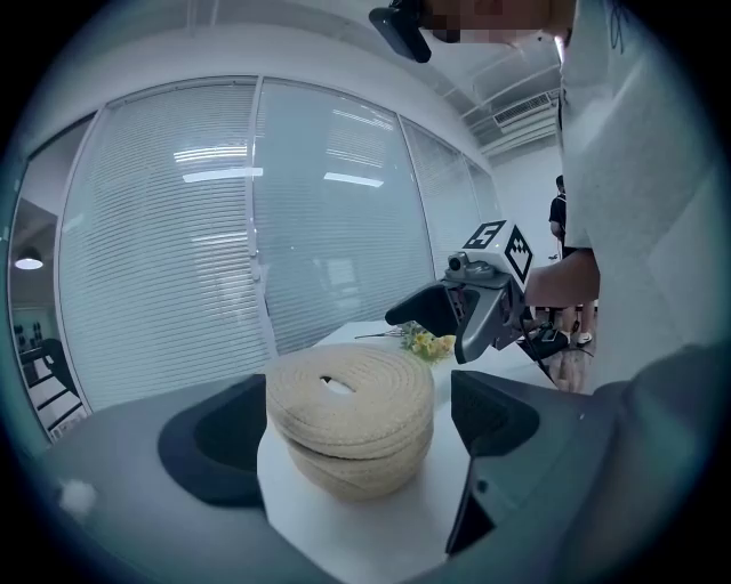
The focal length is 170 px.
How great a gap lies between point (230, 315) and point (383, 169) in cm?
117.8

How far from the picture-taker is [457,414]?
0.295 feet

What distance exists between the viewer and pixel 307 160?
731 millimetres

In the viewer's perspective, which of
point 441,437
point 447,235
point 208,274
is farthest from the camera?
point 447,235

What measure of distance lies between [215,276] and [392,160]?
49.50 inches

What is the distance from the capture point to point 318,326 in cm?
76.3

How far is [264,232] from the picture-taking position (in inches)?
25.26

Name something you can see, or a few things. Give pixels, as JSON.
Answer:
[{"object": "lidded box", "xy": [350, 416]}]

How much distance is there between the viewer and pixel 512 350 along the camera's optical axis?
1.046ft

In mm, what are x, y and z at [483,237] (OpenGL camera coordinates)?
(148, 67, -189)

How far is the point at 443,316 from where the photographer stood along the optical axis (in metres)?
0.251

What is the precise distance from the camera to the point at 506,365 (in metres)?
0.278

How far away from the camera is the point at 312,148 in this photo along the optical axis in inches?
29.16

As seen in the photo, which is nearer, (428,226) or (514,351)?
(514,351)

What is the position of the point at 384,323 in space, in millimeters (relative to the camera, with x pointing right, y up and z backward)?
(74, -138, -710)

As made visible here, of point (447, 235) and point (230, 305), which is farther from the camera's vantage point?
point (447, 235)

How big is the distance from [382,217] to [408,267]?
35.2cm

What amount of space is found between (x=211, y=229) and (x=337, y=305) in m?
0.640
